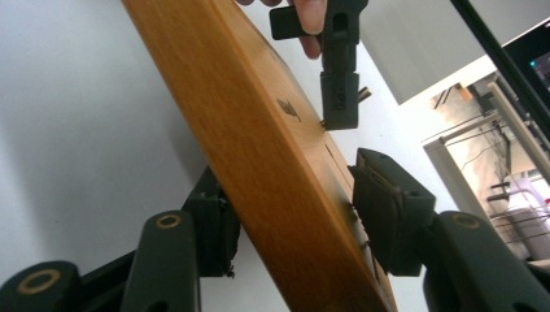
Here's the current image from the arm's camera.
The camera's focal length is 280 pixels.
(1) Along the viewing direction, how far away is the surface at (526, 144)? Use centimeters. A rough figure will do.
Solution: ~80 cm.
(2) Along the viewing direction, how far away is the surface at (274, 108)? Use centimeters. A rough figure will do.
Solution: ~6 cm.
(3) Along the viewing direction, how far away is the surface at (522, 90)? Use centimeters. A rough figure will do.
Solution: ~66 cm.
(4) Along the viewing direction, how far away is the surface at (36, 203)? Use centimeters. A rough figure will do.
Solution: ~10 cm.
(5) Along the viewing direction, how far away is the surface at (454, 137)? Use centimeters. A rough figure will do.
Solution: ~123 cm.
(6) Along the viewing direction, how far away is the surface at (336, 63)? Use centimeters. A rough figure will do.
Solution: ~16 cm.
